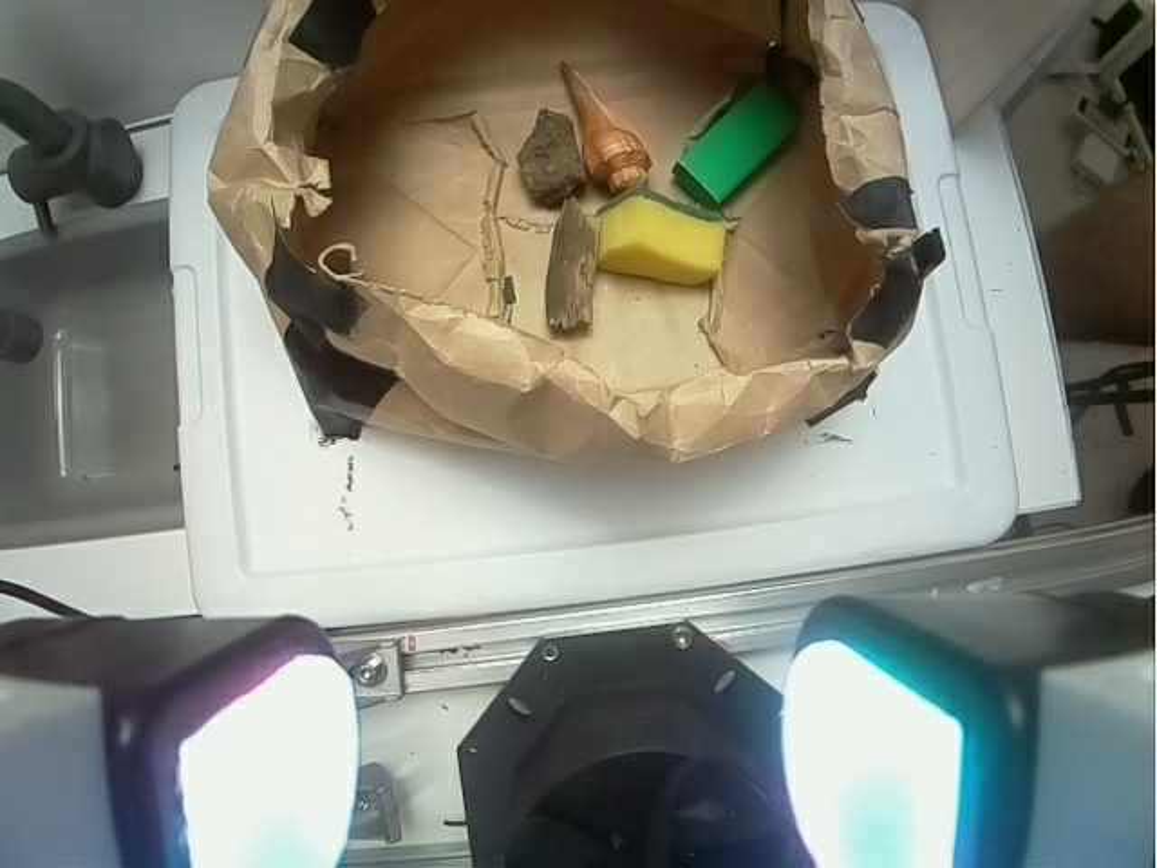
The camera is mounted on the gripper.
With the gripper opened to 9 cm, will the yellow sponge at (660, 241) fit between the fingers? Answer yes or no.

yes

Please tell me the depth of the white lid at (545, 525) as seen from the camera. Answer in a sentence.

The white lid at (545, 525) lies at roughly 28.1 cm from the camera.

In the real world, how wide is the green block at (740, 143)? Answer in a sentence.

The breadth of the green block at (740, 143) is about 3.1 cm.

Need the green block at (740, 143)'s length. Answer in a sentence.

Based on the photo, the length of the green block at (740, 143) is estimated at 6.5 cm.

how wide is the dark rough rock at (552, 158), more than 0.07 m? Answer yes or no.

no

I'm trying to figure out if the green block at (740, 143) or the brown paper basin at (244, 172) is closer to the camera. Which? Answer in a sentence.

Looking at the green block at (740, 143) and the brown paper basin at (244, 172), the camera sits closer to the brown paper basin.

